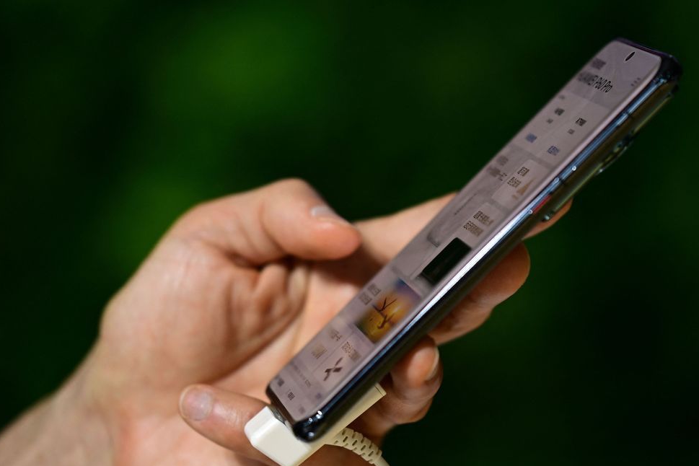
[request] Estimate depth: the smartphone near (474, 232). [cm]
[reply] Maybe 29.9 cm.
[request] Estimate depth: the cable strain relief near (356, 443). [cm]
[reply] Maybe 31.5 cm.
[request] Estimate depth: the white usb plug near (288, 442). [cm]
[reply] Maybe 30.5 cm.
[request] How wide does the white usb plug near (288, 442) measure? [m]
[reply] About 0.020 m across.
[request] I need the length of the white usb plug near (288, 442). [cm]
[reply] 4.3 cm, roughly.
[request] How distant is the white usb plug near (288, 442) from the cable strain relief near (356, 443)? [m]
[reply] 0.023 m or so.
